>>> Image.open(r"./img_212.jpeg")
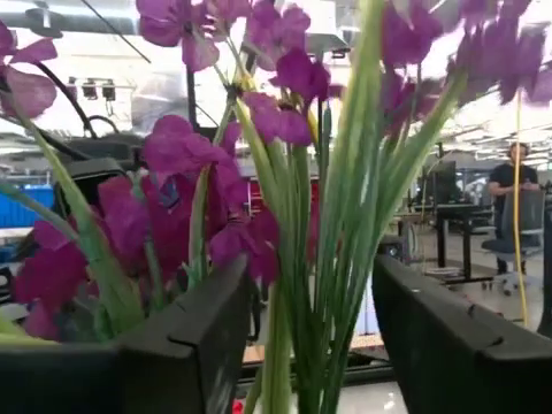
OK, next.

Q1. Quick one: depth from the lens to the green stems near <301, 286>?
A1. About 11.3 cm.

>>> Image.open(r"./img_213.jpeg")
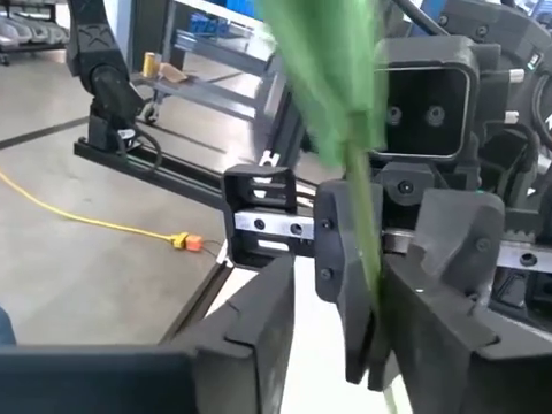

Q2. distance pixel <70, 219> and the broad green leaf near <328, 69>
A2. approx 187.4 cm

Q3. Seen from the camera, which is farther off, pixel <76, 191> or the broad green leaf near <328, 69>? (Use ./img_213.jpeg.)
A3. Pixel <76, 191> is the farther one.

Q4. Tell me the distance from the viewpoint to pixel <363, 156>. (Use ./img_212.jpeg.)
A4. The camera is 11.1 cm from pixel <363, 156>.

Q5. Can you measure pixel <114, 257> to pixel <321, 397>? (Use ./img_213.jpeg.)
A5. Estimated: 145.0 cm.

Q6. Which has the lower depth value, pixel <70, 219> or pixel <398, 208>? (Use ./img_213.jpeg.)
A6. Looks like pixel <398, 208>.

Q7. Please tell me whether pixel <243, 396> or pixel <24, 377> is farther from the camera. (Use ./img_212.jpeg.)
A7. Pixel <243, 396>, it's more distant.

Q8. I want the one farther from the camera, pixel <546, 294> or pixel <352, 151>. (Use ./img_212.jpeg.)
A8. The more distant is pixel <546, 294>.

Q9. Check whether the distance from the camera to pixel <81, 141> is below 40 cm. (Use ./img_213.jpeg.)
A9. No.

